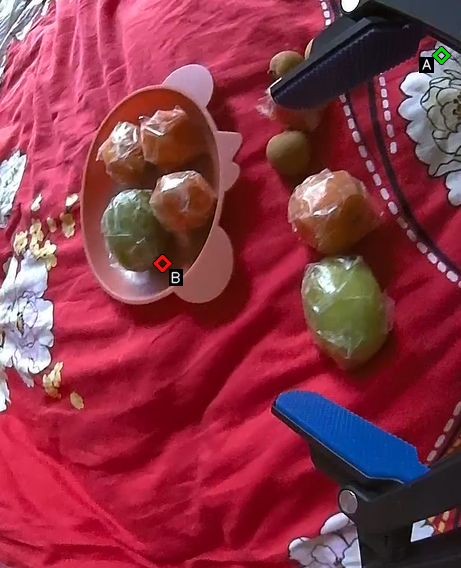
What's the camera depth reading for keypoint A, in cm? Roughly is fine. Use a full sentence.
The camera is separated from keypoint A by 14 centimetres.
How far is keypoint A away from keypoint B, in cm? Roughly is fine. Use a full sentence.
The 3D distance between keypoint A and keypoint B comes to 22 centimetres.
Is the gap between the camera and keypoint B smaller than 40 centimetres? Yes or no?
Yes.
